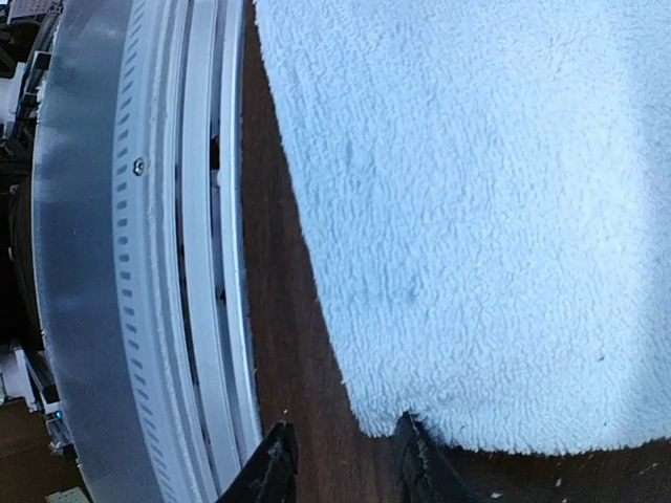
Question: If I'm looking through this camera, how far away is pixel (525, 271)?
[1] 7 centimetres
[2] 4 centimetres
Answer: [1] 7 centimetres

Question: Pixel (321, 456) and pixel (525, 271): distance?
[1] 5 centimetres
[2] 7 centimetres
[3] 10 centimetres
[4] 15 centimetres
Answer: [3] 10 centimetres

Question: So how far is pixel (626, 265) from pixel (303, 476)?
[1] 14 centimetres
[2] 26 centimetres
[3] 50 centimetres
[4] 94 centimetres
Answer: [1] 14 centimetres

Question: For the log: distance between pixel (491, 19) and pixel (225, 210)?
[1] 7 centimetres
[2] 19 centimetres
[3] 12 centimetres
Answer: [3] 12 centimetres

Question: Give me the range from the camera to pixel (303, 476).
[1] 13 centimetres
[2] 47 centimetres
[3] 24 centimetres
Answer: [1] 13 centimetres

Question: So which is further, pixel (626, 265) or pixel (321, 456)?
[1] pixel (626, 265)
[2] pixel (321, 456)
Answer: [2] pixel (321, 456)

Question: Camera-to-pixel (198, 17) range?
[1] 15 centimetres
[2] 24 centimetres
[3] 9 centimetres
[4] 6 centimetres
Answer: [1] 15 centimetres

